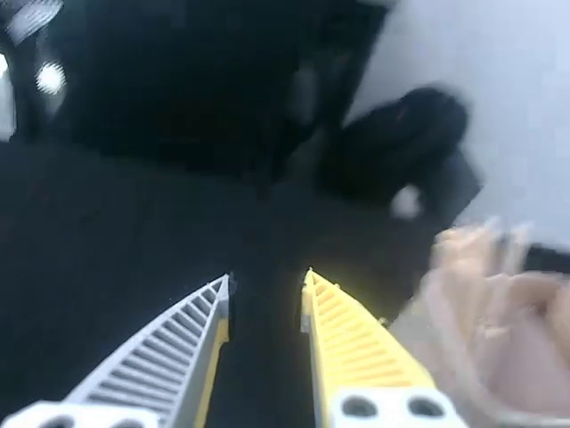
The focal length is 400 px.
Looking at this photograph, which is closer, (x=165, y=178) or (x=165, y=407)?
(x=165, y=407)

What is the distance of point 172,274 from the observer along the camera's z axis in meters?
0.355

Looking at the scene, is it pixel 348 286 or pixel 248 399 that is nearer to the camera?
pixel 248 399

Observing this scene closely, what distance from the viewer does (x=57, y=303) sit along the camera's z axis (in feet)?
1.042

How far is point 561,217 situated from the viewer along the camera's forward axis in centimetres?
85.3

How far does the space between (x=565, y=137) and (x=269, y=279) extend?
778mm

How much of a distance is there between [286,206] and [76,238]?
0.670ft

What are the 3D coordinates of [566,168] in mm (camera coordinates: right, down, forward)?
(603, -81, 836)

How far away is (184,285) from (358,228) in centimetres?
19.5

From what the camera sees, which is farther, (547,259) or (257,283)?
(547,259)

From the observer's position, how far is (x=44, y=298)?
1.042 ft

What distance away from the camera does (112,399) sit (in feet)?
0.250

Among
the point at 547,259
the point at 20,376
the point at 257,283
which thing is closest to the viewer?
the point at 20,376

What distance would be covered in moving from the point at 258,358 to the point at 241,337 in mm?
22

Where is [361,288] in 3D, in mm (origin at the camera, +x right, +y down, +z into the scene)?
(83, 77, 388)

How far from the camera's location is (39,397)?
0.272m

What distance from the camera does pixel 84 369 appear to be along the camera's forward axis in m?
0.291

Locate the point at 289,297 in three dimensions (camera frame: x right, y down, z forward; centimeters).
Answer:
(1.4, 7.9, 36.1)

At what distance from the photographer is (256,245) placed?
1.286 ft

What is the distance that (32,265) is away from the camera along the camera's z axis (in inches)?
13.12

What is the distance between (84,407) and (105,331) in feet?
0.875

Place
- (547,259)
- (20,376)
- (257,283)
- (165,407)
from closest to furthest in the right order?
(165,407)
(20,376)
(257,283)
(547,259)

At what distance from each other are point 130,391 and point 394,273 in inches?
14.34
